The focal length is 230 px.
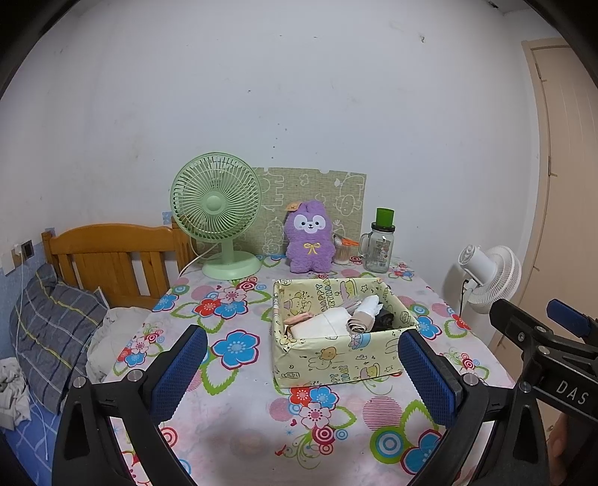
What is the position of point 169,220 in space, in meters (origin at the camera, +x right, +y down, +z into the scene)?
(-0.445, -0.137, 0.679)

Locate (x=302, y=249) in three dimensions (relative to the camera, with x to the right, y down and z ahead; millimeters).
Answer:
(4, -32, 624)

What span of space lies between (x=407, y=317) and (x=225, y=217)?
0.414 metres

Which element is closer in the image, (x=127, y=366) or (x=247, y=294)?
(x=127, y=366)

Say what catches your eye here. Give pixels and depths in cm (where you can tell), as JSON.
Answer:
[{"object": "flowered counter", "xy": [239, 423], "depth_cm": 23.0}, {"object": "green fan", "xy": [217, 209], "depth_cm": 46.9}, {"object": "glass jar", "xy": [378, 251]}, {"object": "purple plush toy", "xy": [309, 237], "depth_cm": 63.0}, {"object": "box", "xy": [336, 353], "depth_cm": 25.9}]

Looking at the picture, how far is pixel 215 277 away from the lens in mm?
587

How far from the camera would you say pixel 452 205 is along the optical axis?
0.743 metres

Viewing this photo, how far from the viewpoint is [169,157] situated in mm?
605

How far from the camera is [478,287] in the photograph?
2.267ft

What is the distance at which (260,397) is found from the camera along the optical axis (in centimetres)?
27.2

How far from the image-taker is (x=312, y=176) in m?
0.680

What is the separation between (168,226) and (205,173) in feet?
1.109

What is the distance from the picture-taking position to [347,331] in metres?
0.296

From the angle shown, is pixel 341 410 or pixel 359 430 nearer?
pixel 359 430

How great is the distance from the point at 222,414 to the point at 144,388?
0.242 metres

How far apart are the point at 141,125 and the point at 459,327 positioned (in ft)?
3.584

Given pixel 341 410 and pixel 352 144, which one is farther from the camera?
pixel 352 144

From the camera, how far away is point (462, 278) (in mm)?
874
